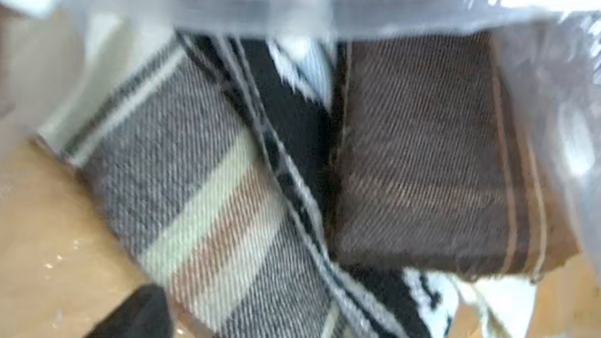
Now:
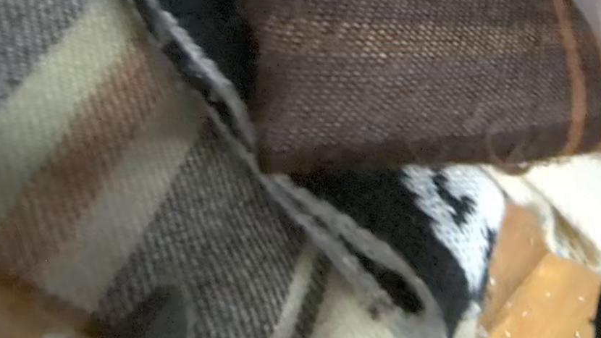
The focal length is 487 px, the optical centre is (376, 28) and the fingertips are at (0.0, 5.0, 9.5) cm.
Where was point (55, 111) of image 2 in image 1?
[213, 204]
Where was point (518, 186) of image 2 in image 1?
[468, 291]
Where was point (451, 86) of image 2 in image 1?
[440, 224]
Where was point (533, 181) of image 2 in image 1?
[478, 288]
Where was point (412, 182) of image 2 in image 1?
[407, 278]
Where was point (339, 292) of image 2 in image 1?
out of view
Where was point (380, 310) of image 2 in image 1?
out of view
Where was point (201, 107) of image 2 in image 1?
[287, 210]
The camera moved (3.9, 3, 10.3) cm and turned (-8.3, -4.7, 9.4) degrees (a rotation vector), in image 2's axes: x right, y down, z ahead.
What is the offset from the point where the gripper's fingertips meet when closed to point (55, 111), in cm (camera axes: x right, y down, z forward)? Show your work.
Same point in image 1: (213, 204)
Lens distortion: small
With the camera's turn undone = (213, 204) rotated by (8.3, 4.7, -9.4) degrees = (285, 144)
Shift in x = 285 − 55 = 230 px
Pixels from centre = 285 − 376 = -91 px
Depth = (focal length × move right − pixels from centre × move ahead) / shift = (487 × 3.9 − (-91) × 10.3) / 230 = (1899.3 − (-937.3)) / 230 = 2836.6 / 230 = 12.3 cm
Right of the camera = (x − centre x) × depth / focal length = (55 − 376) × 12.3 / 487 = -8.1 cm
Down from the camera = (y − centre y) × depth / focal length = (111 − 28) × 12.3 / 487 = 2.1 cm
Offset = (right, down, depth) − fingertips = (-8.1, 2.1, 12.3) − (0.0, 5.0, 9.5) = (-8.1, -2.9, 2.8) cm
Would closing now pinch that exact spot? no
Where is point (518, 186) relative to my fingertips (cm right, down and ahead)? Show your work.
Same point in image 1: (468, 291)
Lens distortion: small, but non-square pixels can throw off triangulation
Estimated depth ≈ 15.6 cm
Right of the camera ≈ 4.5 cm
Down from the camera ≈ 4.7 cm
Offset = (right, down, depth) − fingertips = (4.5, 4.7, 15.6) − (0.0, 5.0, 9.5) = (4.5, -0.3, 6.1) cm
Would closing now pinch that exact spot? no
